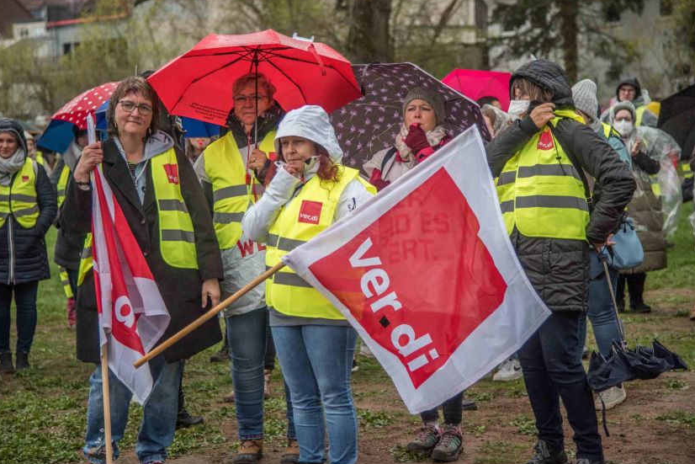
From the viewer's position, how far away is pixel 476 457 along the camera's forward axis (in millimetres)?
6018

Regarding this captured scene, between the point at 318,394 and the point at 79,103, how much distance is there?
9.84ft

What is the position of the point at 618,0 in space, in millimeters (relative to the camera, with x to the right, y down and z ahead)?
(9300, -7956, 36047)

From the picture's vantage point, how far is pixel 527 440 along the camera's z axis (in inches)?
250

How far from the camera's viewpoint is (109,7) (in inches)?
1258

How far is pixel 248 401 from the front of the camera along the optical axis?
5958mm

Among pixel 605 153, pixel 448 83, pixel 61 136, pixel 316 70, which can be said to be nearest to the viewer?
pixel 605 153

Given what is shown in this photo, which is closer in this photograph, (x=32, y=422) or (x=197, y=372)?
(x=32, y=422)

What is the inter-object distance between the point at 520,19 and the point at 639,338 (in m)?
28.9

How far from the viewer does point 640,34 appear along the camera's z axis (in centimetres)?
4110

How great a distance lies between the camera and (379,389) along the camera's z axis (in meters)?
8.06

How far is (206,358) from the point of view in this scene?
981 centimetres

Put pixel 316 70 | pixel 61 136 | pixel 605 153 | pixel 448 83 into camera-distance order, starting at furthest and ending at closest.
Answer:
pixel 448 83 > pixel 61 136 > pixel 316 70 > pixel 605 153

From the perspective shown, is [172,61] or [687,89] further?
[687,89]

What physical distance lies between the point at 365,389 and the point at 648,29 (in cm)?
3852

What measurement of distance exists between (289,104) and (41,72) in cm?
4512

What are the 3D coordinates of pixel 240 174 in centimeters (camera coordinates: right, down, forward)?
(-61, -33, 595)

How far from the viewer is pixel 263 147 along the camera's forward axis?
19.8 feet

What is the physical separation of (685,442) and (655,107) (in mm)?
11235

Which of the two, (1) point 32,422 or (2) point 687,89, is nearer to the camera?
(1) point 32,422

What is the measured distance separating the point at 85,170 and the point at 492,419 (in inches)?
125

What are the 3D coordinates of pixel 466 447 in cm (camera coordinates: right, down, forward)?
(71, 129, 626)

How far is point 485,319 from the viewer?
4.92 m
